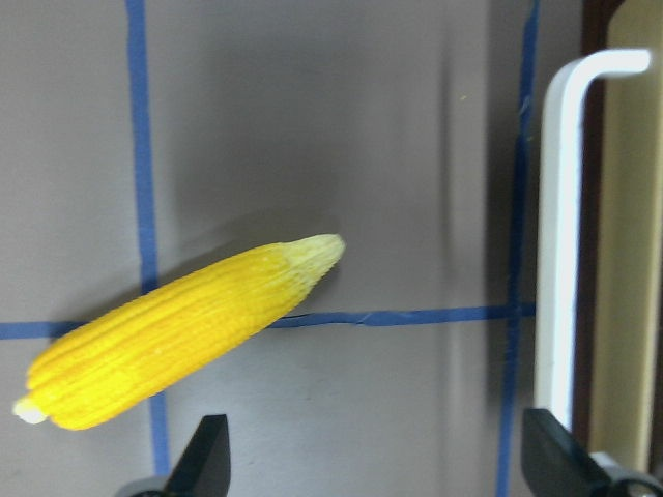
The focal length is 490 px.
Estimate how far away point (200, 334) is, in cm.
25.8
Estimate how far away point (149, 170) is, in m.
0.287
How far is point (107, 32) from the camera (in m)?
0.268
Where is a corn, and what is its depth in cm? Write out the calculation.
Pixel: (116, 361)
Opposite edges: (157, 289), (201, 367)
Span in the image = √((201 - 157)² + (367 - 289)²) = 90 px
Physical span ≈ 4.9 cm
Distance from the camera = focal length · physical span / span in the image = 490 · 4.9 / 90 = 26.7 cm
